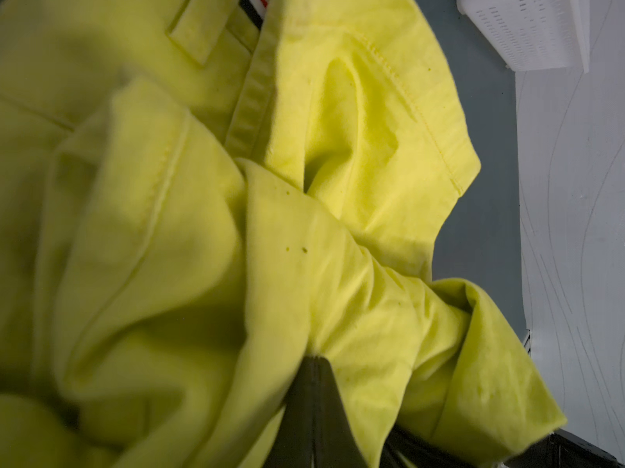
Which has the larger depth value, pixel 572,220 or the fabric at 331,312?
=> pixel 572,220
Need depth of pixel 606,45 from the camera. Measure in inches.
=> 18.7 inches
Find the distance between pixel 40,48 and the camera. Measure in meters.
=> 0.074 meters
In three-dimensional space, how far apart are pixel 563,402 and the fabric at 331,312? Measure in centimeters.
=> 81.7 centimeters
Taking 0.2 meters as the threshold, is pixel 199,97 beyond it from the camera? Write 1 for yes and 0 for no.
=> 0
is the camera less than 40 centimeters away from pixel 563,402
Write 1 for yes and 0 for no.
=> 0
